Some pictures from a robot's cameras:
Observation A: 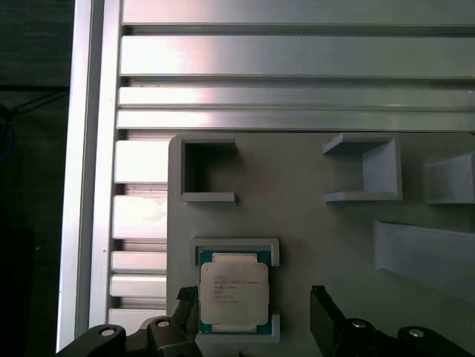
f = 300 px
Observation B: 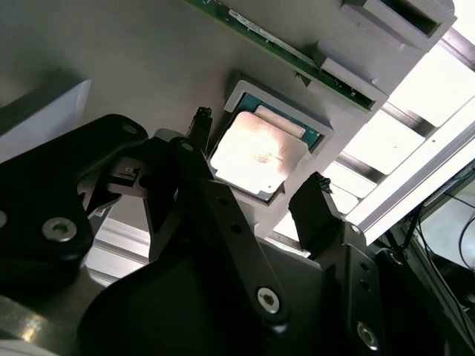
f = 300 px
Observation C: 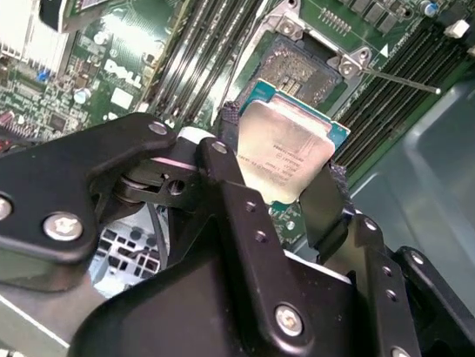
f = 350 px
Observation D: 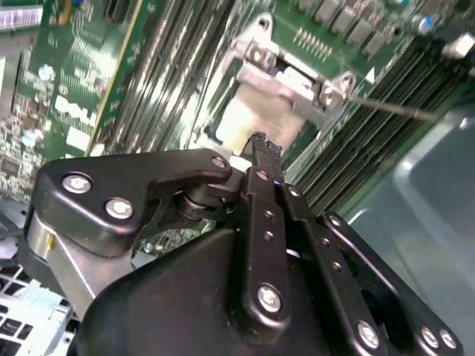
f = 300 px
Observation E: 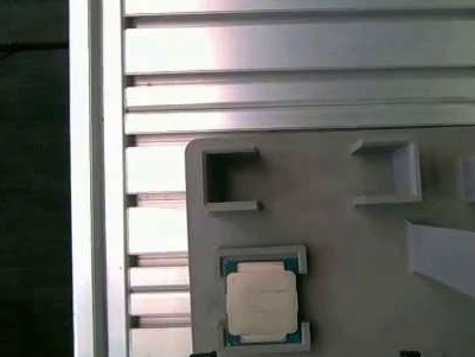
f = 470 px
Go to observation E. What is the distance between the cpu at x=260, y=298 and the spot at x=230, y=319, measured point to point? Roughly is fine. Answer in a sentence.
The segment joining the cpu at x=260, y=298 and the spot at x=230, y=319 has a length of 2 cm.
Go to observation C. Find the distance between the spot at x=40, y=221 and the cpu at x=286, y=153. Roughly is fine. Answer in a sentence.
A string stretched from the spot at x=40, y=221 to the cpu at x=286, y=153 would measure 10 cm.
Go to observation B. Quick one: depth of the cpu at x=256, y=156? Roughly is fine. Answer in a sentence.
The scene depth at the cpu at x=256, y=156 is 16 cm.
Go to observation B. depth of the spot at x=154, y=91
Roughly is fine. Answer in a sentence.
Measured from the camera, the spot at x=154, y=91 is 16 cm away.
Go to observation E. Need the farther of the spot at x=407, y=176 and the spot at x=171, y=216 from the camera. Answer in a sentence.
Comparing the spot at x=407, y=176 with the spot at x=171, y=216, the object at greater depth is the spot at x=171, y=216.
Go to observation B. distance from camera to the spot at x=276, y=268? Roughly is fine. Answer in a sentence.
The estimated depth of the spot at x=276, y=268 from the camera is 8 cm.
